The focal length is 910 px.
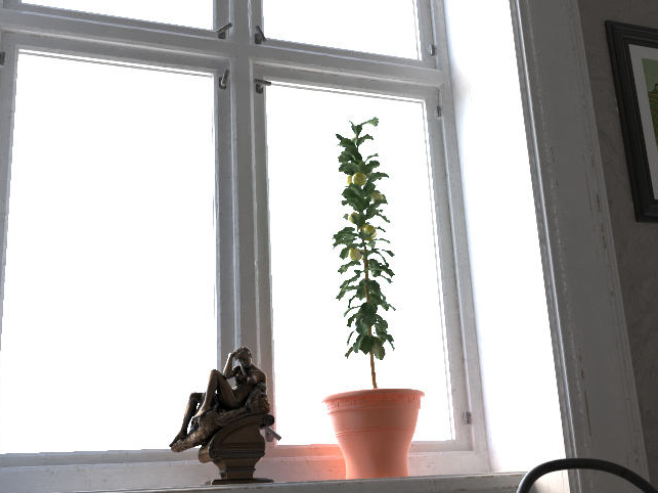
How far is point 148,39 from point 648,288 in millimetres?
1512

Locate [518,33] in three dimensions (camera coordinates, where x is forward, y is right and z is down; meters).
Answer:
(2.48, 0.52, -0.59)

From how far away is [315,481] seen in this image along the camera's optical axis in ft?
6.90

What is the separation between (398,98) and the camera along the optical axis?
9.14ft

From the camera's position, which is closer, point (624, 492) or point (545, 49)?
point (624, 492)

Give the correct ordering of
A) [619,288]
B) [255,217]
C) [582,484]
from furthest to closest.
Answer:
[255,217] > [619,288] > [582,484]

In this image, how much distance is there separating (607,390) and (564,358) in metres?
0.14

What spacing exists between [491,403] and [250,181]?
900 millimetres

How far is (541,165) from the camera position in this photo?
235 cm

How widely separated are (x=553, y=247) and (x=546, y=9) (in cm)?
70

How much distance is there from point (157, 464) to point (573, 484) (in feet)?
3.25

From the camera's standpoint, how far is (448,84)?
281 cm

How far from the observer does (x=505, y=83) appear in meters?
2.51

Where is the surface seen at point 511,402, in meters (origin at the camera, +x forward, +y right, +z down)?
(2.39, 0.48, 0.41)

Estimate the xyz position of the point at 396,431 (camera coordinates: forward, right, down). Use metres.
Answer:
(2.20, 0.16, 0.45)

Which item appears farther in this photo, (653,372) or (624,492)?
(653,372)

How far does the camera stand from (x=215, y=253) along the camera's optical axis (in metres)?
2.43

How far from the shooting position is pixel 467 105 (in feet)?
8.88

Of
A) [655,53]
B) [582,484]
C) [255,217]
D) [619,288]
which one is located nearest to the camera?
[582,484]

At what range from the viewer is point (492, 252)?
99.2 inches

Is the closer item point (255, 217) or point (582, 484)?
point (582, 484)

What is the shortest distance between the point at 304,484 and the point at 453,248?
35.5 inches

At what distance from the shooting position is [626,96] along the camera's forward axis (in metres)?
2.54
